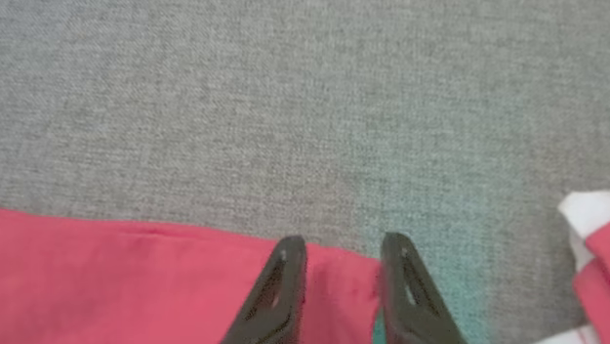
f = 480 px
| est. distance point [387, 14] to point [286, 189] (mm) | 62 |
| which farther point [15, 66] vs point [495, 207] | point [15, 66] |
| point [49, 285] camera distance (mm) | 109 |
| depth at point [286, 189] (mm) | 121 |
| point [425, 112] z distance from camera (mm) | 128 |
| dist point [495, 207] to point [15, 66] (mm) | 137 |
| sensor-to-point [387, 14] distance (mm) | 143 |
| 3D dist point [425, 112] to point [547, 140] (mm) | 33 |
